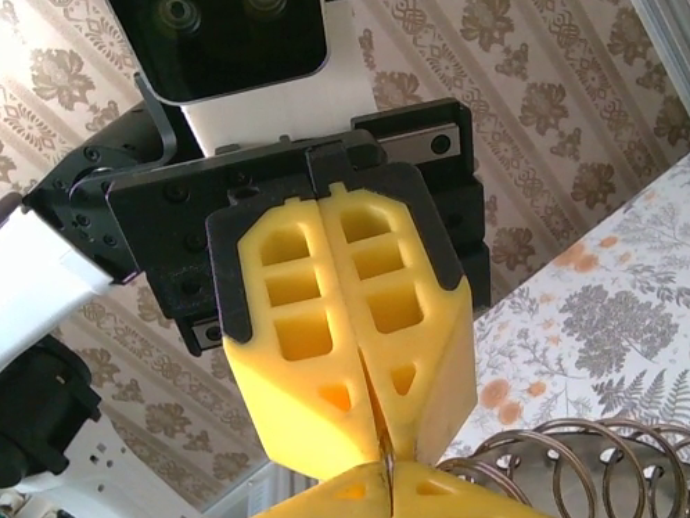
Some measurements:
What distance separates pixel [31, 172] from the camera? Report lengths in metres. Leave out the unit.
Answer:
0.687
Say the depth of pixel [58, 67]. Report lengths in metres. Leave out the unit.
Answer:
0.645
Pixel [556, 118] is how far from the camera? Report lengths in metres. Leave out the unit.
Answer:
0.708
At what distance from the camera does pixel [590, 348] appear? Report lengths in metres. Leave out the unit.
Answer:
0.555
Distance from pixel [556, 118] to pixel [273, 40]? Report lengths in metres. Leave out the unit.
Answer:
0.670
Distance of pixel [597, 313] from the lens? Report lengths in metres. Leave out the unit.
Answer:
0.586
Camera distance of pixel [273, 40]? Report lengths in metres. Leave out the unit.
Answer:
0.123
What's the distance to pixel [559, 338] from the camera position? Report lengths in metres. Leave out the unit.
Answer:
0.599
